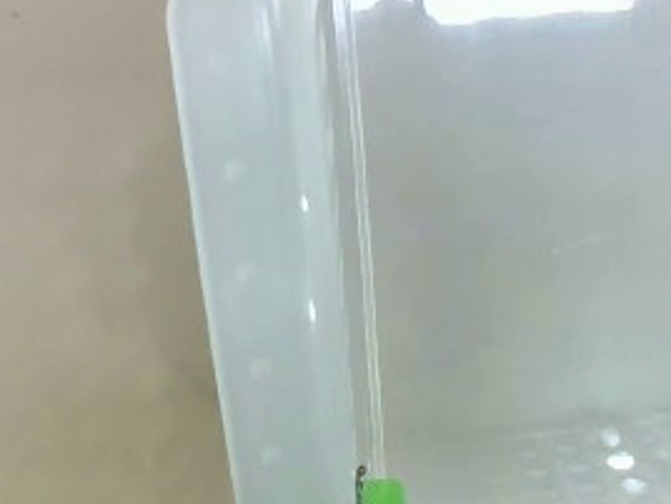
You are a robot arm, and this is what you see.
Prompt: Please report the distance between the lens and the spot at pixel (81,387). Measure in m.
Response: I'd say 0.189 metres.

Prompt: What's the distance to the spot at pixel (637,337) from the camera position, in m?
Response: It's about 0.167 metres away.

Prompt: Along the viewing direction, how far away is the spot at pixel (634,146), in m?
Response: Around 0.156 metres.

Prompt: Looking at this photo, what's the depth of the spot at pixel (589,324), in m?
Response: I'd say 0.165 metres.

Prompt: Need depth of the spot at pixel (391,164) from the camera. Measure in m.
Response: Close to 0.159 metres.

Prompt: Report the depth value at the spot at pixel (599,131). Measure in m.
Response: Approximately 0.154 metres.

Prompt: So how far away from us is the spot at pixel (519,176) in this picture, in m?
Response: Somewhere near 0.156 metres.

